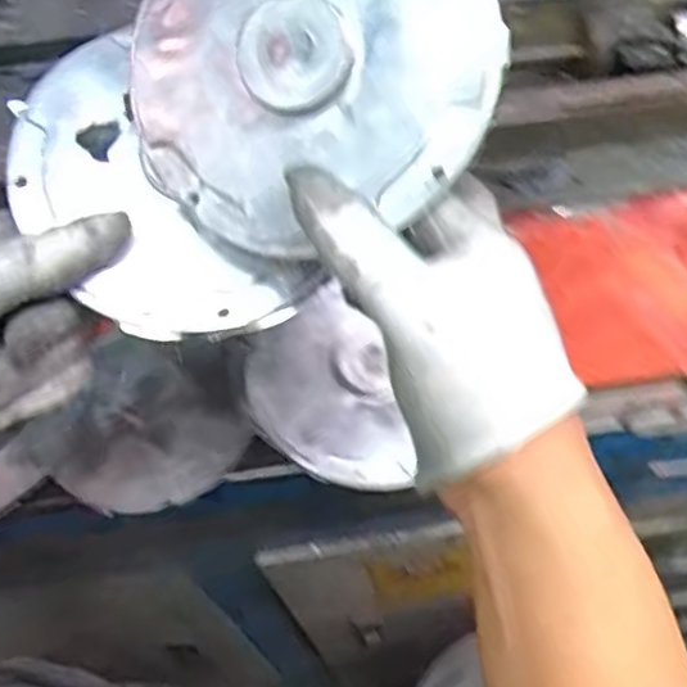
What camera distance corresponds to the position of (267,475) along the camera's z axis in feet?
1.567

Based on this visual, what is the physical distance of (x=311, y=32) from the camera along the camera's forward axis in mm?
251

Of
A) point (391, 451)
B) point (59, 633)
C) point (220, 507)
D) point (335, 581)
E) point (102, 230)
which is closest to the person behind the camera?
point (102, 230)

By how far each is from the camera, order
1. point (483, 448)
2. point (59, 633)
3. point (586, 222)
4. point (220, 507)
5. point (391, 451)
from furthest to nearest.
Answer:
point (59, 633)
point (586, 222)
point (220, 507)
point (391, 451)
point (483, 448)

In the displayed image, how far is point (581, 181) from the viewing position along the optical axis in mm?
582

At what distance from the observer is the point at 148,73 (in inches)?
11.36

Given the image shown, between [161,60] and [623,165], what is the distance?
0.416 meters

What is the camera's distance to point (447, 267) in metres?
0.254

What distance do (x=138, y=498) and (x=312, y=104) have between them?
0.928 feet

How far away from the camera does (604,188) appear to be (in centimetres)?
58.4

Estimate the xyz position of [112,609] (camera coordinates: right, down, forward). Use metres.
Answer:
(-0.180, 0.206, 0.662)

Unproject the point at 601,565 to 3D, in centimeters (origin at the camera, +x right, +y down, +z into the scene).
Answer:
(7.8, 6.6, 23.6)

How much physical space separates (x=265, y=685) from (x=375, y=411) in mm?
577

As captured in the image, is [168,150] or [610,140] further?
[610,140]

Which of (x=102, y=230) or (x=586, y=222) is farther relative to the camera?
(x=586, y=222)

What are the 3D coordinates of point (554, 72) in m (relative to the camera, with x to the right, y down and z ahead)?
(0.175, -0.225, 0.602)

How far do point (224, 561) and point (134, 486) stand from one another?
140 millimetres

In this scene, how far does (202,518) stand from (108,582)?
138 mm

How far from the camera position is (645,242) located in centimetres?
53.9

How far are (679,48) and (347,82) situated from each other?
0.441 m

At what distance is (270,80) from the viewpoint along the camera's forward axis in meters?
0.261

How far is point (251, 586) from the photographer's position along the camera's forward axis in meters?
0.644

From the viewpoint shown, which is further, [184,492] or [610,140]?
[610,140]
